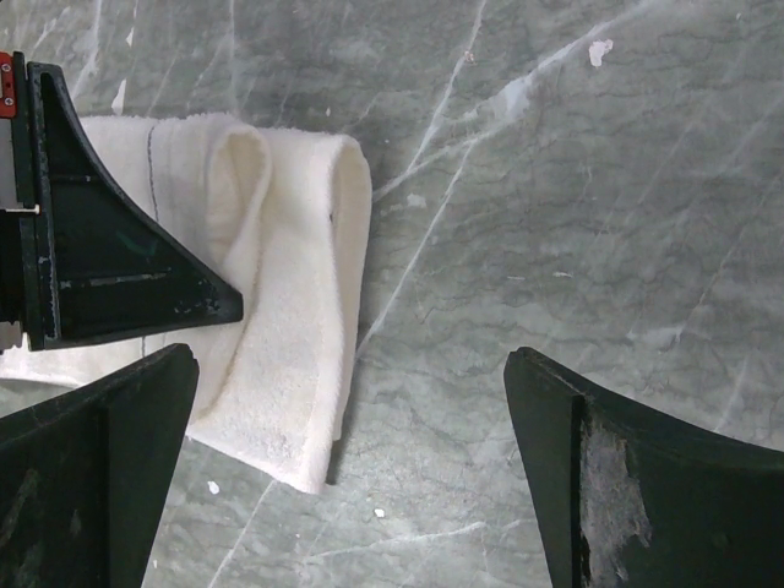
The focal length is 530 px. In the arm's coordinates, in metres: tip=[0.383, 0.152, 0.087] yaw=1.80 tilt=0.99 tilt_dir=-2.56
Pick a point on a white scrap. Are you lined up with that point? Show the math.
White scrap: at (599, 48)
Spot straight below the gripper: (447, 342)
Error right in the picture ≈ 0.060 m
Error up in the picture ≈ 0.108 m
Picture right, in the arm's axes = (cos(yaw), sin(yaw)) = (cos(1.80), sin(1.80)) = (-0.227, 0.974)
Picture up, in the arm's axes = (-sin(yaw), cos(yaw)) = (-0.974, -0.227)
Move = error right · picture right + error up · picture up = 0.060 · (-0.227, 0.974) + 0.108 · (-0.974, -0.227) = (-0.119, 0.034) m
Target = tip + move = (0.383, 0.152) + (-0.119, 0.034) = (0.264, 0.186) m
Length of the move = √((-0.119)² + 0.034²) = 0.124 m
Lined up (within 0.02 m)? 0.124 ≥ 0.02, so no
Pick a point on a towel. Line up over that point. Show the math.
Towel: at (257, 192)
Spot straight below the gripper: (447, 342)
Error right in the picture ≈ -0.081 m
Error up in the picture ≈ 0.066 m
Picture right, in the arm's axes = (cos(yaw), sin(yaw)) = (cos(1.80), sin(1.80)) = (-0.227, 0.974)
Picture up, in the arm's axes = (-sin(yaw), cos(yaw)) = (-0.974, -0.227)
Move = error right · picture right + error up · picture up = -0.081 · (-0.227, 0.974) + 0.066 · (-0.974, -0.227) = (-0.046, -0.094) m
Target = tip + move = (0.383, 0.152) + (-0.046, -0.094) = (0.337, 0.058) m
Length of the move = √((-0.046)² + (-0.094)²) = 0.105 m
Already lined up (within 0.02 m)? 0.105 ≥ 0.02, so no
